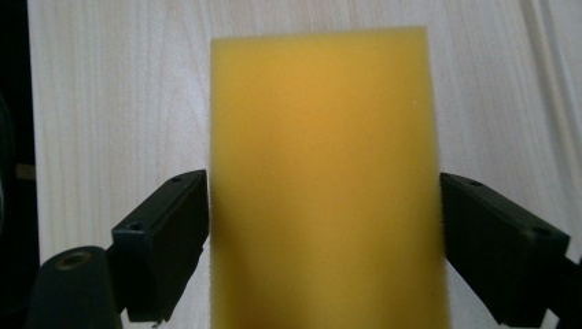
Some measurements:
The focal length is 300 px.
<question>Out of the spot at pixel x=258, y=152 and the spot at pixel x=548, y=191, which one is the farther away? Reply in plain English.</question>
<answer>The spot at pixel x=548, y=191 lies farther out.</answer>
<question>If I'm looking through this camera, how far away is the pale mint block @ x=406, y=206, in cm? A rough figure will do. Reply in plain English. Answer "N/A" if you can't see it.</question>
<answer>N/A</answer>
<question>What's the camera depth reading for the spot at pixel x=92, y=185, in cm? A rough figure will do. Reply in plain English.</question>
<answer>13cm from the camera.</answer>
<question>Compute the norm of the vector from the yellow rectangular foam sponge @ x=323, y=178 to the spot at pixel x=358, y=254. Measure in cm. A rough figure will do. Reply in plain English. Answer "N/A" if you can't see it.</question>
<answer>Close to 2cm.</answer>
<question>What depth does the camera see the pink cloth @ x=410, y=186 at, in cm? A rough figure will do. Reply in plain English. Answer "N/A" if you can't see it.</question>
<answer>N/A</answer>
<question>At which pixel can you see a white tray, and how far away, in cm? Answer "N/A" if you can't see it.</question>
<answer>N/A</answer>
